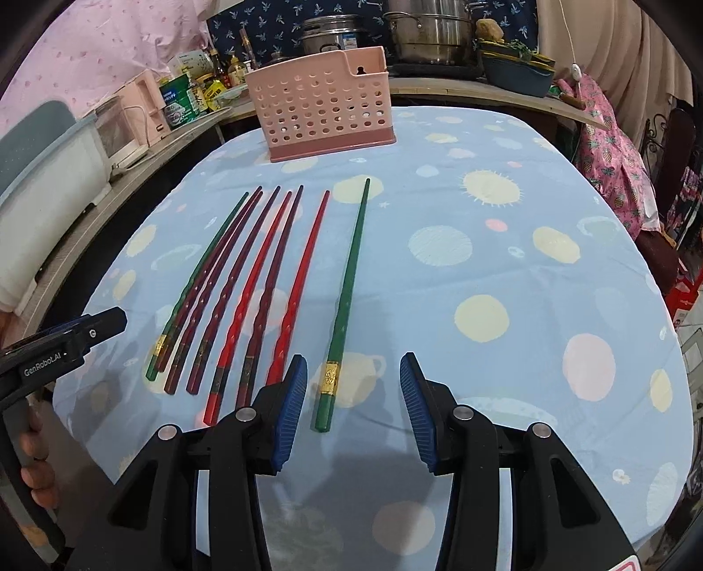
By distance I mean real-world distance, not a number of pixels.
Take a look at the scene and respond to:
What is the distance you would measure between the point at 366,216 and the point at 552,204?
193 millimetres

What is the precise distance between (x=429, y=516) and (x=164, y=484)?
0.369 ft

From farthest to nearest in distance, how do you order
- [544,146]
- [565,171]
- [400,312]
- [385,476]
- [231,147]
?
[231,147] > [544,146] > [565,171] > [400,312] > [385,476]

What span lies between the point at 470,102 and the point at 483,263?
57.9cm

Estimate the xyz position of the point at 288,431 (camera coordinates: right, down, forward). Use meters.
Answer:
(-0.022, 0.046, 0.083)

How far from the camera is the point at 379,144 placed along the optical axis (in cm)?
32.9

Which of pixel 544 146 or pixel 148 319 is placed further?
pixel 544 146

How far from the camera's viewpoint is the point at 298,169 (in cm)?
31.6

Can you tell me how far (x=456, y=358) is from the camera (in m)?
0.142

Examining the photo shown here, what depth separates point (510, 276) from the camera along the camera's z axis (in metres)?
0.168

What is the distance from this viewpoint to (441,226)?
0.689ft

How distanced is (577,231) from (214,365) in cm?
32.2

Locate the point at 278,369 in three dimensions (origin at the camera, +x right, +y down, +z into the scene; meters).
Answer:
(-0.045, 0.045, 0.155)

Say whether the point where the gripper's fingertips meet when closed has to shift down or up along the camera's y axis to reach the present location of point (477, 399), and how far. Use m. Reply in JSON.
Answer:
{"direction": "down", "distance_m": 0.019}

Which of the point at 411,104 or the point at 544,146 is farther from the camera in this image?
the point at 411,104

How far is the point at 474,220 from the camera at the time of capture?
209mm

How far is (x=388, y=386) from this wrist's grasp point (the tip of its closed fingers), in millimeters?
24

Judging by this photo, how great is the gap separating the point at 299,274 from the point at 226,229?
0.130 meters

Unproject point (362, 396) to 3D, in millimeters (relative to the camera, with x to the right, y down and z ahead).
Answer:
(5, 54, 139)

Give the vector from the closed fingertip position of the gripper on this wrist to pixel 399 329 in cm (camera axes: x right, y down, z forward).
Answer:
(2.6, -1.6, 3.2)

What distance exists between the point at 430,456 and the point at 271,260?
0.191 meters

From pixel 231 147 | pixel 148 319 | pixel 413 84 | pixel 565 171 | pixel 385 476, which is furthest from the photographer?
pixel 413 84

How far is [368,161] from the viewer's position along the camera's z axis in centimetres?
29.9

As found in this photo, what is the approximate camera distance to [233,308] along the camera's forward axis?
7.55 inches

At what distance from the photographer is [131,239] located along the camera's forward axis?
318 millimetres

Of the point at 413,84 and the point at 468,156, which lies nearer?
the point at 468,156

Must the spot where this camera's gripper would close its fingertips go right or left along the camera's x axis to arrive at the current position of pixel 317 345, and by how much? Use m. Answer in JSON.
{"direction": "left", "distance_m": 0.023}
